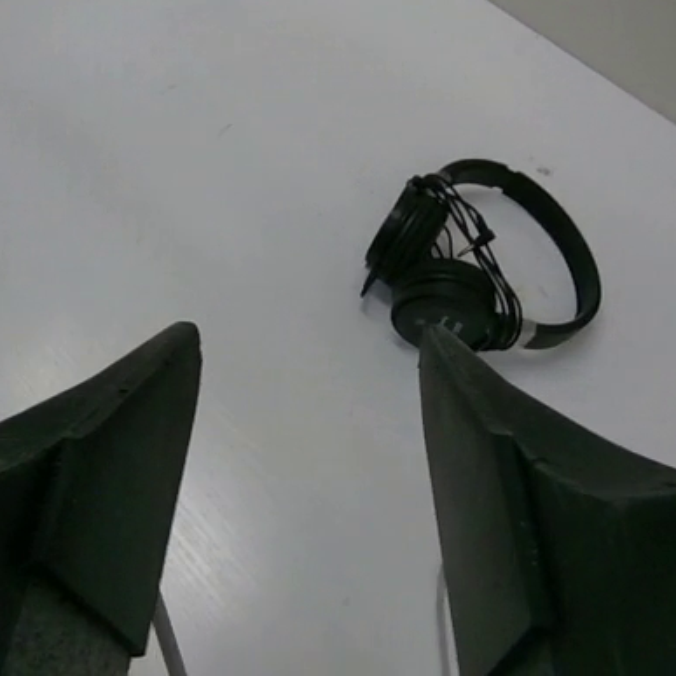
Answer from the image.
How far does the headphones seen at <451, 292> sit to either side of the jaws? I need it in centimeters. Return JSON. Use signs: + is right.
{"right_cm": 7.8}
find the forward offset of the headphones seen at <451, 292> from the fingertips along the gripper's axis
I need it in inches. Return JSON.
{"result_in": 6.9}
